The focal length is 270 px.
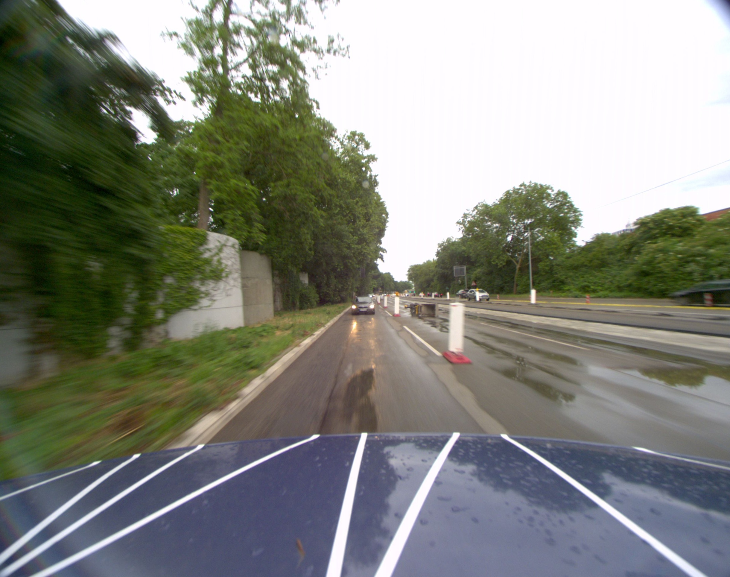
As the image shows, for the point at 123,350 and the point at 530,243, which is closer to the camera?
the point at 123,350

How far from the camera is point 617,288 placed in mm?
27648

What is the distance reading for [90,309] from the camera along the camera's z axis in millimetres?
7790

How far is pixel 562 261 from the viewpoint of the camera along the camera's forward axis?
3640cm

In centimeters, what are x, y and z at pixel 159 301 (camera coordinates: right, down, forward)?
(-713, 45, 943)

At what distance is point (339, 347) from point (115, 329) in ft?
22.9

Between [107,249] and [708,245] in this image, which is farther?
[708,245]

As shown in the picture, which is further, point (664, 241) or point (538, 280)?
point (538, 280)

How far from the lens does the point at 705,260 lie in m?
20.1

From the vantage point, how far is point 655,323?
9.74 metres

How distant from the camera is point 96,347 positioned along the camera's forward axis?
309 inches

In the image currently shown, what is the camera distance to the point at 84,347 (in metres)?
7.48

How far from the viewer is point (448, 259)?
3154 inches

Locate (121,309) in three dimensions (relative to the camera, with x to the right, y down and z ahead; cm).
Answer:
(-761, 66, 848)

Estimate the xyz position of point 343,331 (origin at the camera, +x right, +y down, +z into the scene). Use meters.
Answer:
(-0.97, 1.95, 12.19)

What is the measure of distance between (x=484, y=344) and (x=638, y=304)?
18845mm

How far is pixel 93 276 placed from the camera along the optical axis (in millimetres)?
7988

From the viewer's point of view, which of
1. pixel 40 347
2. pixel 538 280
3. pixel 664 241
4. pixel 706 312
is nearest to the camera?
pixel 40 347

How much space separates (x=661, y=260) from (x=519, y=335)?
2255 centimetres

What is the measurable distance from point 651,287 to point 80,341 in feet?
115

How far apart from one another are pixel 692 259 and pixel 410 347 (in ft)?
86.0

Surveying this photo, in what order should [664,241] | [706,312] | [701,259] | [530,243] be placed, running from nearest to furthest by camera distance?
[706,312]
[701,259]
[664,241]
[530,243]

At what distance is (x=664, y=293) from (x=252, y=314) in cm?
3162
